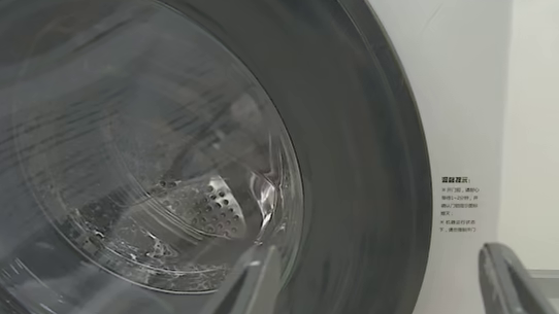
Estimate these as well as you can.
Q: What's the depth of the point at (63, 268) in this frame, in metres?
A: 0.506
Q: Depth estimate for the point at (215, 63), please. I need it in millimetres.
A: 408
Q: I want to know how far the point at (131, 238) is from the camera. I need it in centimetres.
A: 49.7
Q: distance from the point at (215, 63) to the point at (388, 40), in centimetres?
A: 12.9
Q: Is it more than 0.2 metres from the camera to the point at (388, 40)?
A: Yes.
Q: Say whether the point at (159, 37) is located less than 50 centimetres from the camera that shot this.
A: Yes.
